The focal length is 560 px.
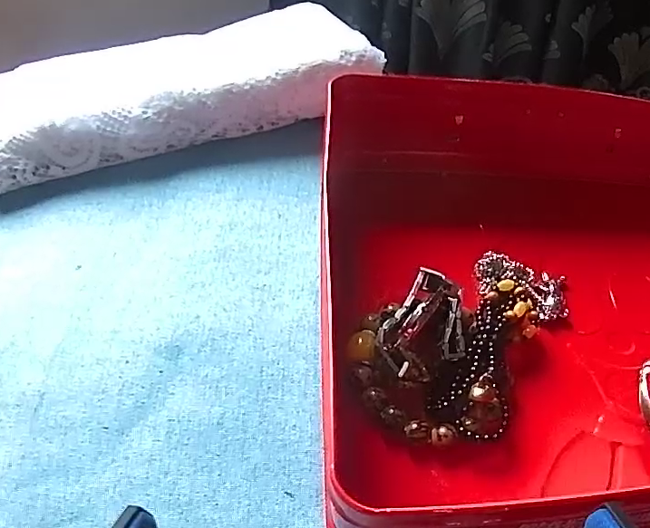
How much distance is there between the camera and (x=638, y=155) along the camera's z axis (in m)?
0.31

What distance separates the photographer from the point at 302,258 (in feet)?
0.94

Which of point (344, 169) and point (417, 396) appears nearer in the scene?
point (417, 396)

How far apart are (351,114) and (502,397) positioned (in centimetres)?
16.9

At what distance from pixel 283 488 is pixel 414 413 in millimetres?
62

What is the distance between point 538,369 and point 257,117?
0.23 m

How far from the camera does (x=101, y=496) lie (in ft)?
0.67

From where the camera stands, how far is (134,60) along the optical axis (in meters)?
0.38

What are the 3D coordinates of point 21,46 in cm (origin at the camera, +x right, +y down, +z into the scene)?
(-59.5, -44.7, 92.0)

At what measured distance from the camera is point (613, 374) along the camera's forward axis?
0.24 meters

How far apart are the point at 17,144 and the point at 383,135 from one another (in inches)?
9.18

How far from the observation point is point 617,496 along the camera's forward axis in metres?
0.14

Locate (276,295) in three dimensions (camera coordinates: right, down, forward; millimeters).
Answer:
(-24, 15, 272)

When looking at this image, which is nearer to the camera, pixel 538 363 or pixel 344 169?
pixel 538 363

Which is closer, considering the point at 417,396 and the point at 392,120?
the point at 417,396

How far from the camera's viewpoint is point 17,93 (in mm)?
360

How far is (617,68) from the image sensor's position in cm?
93.1
